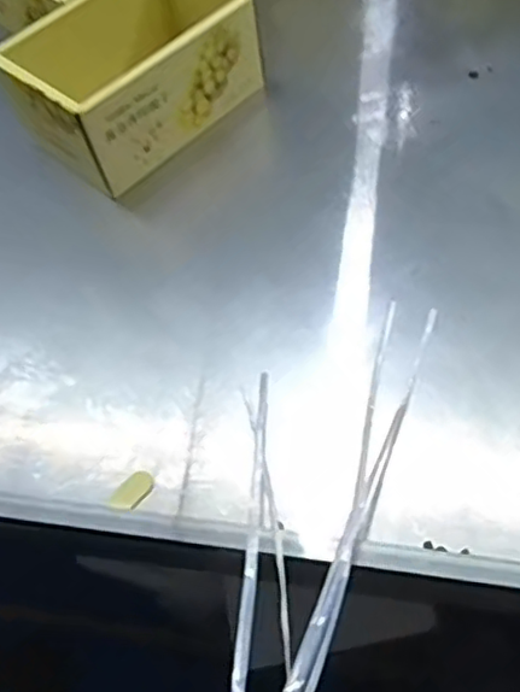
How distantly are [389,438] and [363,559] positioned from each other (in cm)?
10.9

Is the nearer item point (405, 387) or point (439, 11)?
point (405, 387)

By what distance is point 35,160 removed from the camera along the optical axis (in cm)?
86.8

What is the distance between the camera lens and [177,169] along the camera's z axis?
0.76 meters

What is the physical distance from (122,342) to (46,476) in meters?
0.14

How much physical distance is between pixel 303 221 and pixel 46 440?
0.32 metres

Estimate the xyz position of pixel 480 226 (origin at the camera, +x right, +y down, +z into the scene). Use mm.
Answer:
(212, -115, 668)

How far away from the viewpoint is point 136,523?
52.1 cm

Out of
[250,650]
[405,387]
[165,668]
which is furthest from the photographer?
[165,668]

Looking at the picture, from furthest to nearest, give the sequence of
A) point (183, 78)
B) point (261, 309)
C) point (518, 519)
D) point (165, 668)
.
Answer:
point (165, 668) → point (183, 78) → point (261, 309) → point (518, 519)

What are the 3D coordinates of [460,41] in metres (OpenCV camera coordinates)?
(0.240, -0.363, 0.836)

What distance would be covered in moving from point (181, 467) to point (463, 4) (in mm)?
712

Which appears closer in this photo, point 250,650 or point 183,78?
point 250,650

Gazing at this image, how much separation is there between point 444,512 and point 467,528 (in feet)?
0.07

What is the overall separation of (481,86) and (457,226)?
0.681 feet

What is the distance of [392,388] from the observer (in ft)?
1.91

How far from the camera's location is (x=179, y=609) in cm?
116.0

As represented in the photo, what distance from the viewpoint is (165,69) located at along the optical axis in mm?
704

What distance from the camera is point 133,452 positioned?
0.58m

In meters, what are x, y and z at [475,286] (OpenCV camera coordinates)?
(0.196, -0.054, 0.631)

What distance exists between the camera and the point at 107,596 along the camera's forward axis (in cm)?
114.9

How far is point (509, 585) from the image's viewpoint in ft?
1.53

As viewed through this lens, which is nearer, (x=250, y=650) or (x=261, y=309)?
(x=250, y=650)
